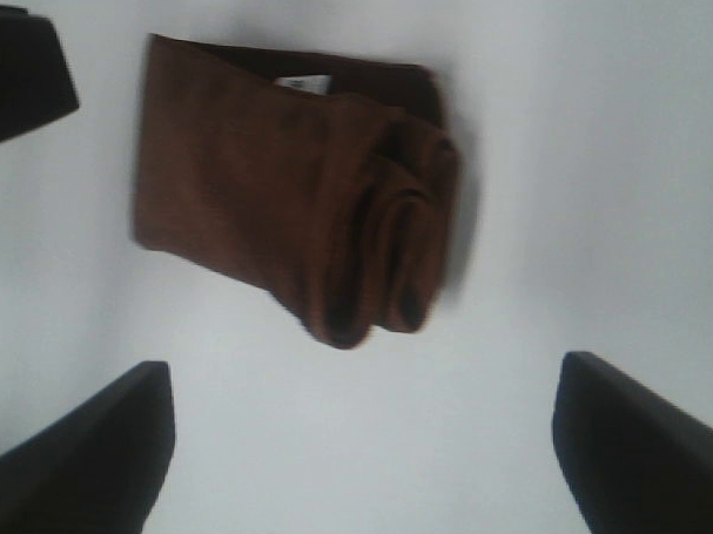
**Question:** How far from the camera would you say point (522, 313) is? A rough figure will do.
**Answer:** Roughly 27 centimetres.

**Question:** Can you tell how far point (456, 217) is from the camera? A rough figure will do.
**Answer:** Roughly 27 centimetres.

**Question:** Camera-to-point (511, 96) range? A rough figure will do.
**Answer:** Roughly 26 centimetres.

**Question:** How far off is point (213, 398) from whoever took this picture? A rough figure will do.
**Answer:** Roughly 34 centimetres.

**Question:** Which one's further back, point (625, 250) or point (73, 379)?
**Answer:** Point (73, 379).

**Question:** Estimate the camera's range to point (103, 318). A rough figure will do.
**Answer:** Roughly 37 centimetres.

